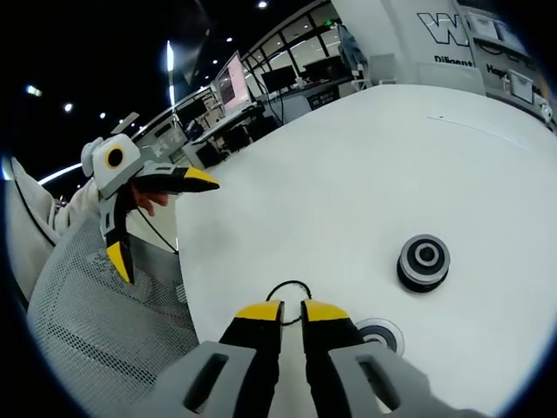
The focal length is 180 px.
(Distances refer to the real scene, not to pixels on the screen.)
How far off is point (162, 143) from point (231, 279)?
600.2 cm

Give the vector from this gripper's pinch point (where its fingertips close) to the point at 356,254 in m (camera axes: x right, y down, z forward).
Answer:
(0.056, -0.026, 0.025)

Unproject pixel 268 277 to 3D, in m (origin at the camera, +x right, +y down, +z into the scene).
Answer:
(-0.018, 0.061, 0.170)

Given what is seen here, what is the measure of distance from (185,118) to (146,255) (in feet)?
12.140

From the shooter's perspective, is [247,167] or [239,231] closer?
[239,231]

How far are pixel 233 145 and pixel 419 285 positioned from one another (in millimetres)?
3859

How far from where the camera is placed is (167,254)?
0.253 m

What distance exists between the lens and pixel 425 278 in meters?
0.093

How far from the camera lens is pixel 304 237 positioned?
0.623ft

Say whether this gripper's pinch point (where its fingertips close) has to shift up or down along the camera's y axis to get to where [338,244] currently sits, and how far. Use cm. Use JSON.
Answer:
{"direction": "up", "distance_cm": 3.3}

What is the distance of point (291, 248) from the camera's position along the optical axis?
18.6 cm

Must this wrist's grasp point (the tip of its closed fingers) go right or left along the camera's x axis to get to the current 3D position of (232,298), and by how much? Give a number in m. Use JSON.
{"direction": "left", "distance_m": 0.059}

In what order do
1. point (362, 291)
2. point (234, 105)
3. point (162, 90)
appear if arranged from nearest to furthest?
point (362, 291)
point (234, 105)
point (162, 90)

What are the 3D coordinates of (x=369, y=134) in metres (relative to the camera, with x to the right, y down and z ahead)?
(0.160, -0.155, 0.311)

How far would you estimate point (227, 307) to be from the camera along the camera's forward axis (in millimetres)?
158

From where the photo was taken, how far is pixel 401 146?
24.2 centimetres

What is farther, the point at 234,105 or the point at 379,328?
the point at 234,105

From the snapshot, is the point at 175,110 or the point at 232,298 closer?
the point at 232,298

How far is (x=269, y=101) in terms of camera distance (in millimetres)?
2152

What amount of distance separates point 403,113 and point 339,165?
0.286 meters

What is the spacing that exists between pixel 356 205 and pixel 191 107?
12.582ft

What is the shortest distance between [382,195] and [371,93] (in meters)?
0.717

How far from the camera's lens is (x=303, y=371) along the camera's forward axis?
3.69 inches

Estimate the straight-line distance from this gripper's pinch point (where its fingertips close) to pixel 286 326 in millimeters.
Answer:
27

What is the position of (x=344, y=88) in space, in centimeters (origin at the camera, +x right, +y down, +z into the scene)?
(70.9, -156.9, 184.0)

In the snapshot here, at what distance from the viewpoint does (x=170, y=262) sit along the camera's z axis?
243mm

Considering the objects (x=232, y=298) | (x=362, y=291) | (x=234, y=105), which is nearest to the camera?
(x=362, y=291)
